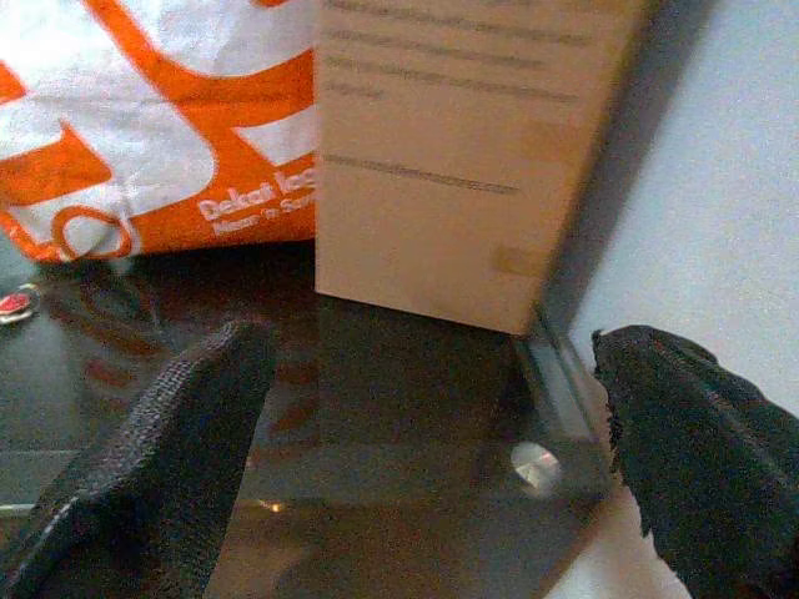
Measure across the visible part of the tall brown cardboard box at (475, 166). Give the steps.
True size ~ 18.0 cm
Edge pixels: (319, 165), (590, 167)
Size in the image = sqrt((590 - 319)**2 + (167 - 165)**2) = 271 px
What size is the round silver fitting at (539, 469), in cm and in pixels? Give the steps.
True size ~ 3.5 cm
Edge pixels: (526, 442), (551, 494)
Size in the image = sqrt((551 - 526)**2 + (494 - 442)**2) = 58 px
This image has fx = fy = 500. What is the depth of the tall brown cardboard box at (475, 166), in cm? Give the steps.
Depth = focal length * true size / size in the image = 500 * 18.0 / 271 = 33.2 cm
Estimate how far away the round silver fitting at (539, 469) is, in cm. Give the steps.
Depth = focal length * true size / size in the image = 500 * 3.5 / 58 = 30.2 cm
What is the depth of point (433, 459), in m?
0.312
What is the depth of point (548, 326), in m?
0.406
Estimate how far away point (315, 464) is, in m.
0.302
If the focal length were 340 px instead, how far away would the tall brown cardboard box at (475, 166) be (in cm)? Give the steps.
Depth = focal length * true size / size in the image = 340 * 18.0 / 271 = 22.6 cm
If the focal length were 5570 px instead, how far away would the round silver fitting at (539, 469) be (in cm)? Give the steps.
Depth = focal length * true size / size in the image = 5570 * 3.5 / 58 = 336.1 cm
